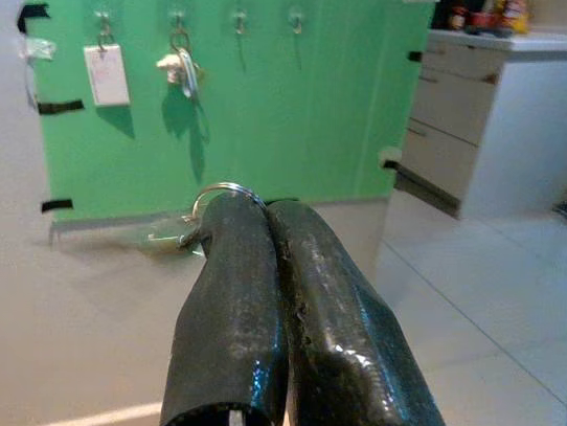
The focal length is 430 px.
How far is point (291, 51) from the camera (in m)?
0.602
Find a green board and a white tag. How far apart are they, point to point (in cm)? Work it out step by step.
Green board: pixel (295, 115), depth ~ 64.4 cm
White tag: pixel (105, 66), depth ~ 54.2 cm
Offset across the image ~ 26.2 cm
Depth offset = 64.4 - 54.2 = 10.2 cm
Straight-line distance = sqrt(offset across the image**2 + depth offset**2) = sqrt(26.2**2 + 10.2**2) = 28.1 cm
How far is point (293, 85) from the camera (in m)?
0.624
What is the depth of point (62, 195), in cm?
60.8
